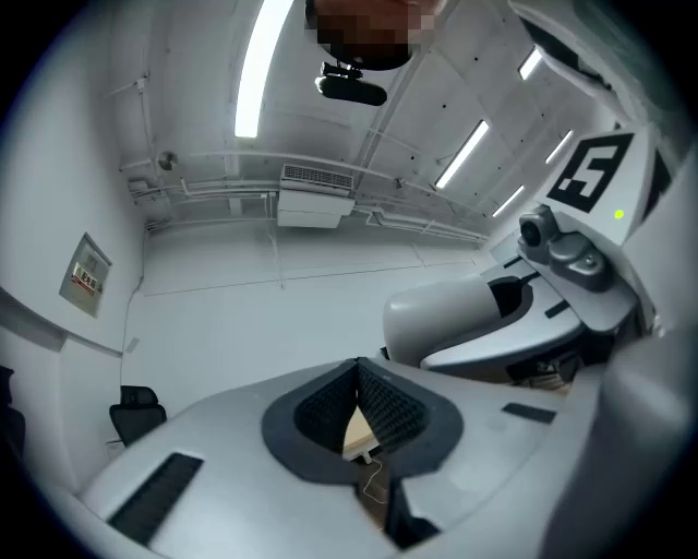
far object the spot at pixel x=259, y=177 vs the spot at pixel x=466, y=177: The spot at pixel x=466, y=177.
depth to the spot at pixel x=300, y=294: 1.80 m.
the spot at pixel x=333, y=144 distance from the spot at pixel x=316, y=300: 1.94 m.
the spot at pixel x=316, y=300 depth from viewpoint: 1.82 m.
